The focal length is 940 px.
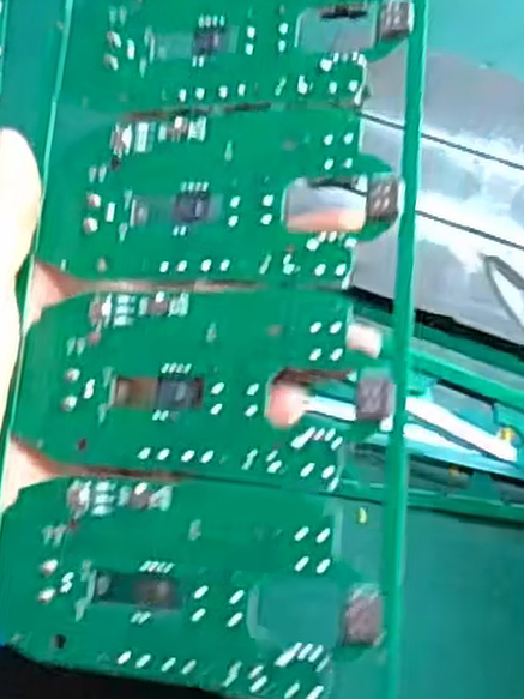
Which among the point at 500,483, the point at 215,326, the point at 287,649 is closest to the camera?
the point at 287,649

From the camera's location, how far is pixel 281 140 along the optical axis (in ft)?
0.784

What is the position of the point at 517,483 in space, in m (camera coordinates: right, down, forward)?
(0.087, 0.046, 0.324)

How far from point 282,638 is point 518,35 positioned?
0.256m

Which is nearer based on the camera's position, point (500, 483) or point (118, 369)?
point (118, 369)

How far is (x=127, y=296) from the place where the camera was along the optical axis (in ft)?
0.805

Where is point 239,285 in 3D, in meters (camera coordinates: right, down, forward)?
(-0.006, -0.016, 0.235)

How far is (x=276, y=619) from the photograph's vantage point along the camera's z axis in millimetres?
216

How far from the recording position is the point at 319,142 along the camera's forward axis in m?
0.235

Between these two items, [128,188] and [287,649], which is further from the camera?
[128,188]

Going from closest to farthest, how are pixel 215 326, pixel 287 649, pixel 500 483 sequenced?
1. pixel 287 649
2. pixel 215 326
3. pixel 500 483

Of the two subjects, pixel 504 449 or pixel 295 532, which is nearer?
pixel 295 532

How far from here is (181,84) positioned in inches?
9.99

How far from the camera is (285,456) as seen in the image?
0.729ft

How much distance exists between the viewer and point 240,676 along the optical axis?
0.706 ft

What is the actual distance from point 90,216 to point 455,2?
19.1cm

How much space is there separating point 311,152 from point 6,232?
8.2 cm

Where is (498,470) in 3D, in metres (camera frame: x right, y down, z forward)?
(0.081, 0.041, 0.325)

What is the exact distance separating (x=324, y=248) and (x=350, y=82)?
44 millimetres

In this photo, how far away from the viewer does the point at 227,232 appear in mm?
239

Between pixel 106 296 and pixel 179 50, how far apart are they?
71 millimetres

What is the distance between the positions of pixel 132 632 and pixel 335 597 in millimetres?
51

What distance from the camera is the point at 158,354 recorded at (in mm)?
240
